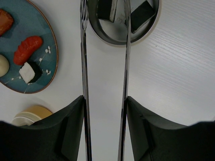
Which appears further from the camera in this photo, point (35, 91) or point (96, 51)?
point (35, 91)

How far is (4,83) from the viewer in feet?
1.076

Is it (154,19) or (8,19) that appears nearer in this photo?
(154,19)

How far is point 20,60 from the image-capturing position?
0.955ft

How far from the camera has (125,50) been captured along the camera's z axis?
259 millimetres

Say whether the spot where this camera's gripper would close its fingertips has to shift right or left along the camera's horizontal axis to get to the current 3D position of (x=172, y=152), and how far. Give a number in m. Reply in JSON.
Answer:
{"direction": "right", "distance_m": 0.028}

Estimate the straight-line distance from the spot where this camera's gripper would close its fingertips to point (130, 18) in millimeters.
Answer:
130

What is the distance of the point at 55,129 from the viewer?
62 mm

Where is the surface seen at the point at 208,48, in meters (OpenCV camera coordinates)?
(0.177, -0.059, 0.228)

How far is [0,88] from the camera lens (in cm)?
37.7

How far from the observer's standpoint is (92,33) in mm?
266

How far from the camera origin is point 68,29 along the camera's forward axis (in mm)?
275

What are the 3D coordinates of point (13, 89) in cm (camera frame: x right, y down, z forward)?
(-23.8, 2.0, 32.6)

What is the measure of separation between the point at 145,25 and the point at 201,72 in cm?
13.9

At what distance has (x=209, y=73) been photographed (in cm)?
24.1

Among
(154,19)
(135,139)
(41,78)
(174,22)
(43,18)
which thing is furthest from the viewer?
(41,78)

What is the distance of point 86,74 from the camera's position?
0.979 ft

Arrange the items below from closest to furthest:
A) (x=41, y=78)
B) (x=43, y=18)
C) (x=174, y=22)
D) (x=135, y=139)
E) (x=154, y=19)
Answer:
(x=135, y=139) < (x=154, y=19) < (x=174, y=22) < (x=43, y=18) < (x=41, y=78)

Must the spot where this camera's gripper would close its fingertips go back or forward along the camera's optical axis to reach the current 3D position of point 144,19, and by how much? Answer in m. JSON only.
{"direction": "forward", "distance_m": 0.045}

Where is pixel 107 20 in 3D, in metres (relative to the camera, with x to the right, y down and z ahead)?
(-0.001, -0.101, 0.214)

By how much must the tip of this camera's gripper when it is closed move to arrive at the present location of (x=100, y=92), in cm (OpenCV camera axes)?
(-1.5, 0.6, 15.7)

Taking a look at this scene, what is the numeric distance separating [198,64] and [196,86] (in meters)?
0.043

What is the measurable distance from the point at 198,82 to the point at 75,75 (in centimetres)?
25.7

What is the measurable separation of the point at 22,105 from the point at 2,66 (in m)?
0.130

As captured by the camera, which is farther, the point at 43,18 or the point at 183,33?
the point at 43,18

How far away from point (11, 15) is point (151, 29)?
0.294 metres

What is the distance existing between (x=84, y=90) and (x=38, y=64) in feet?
0.409
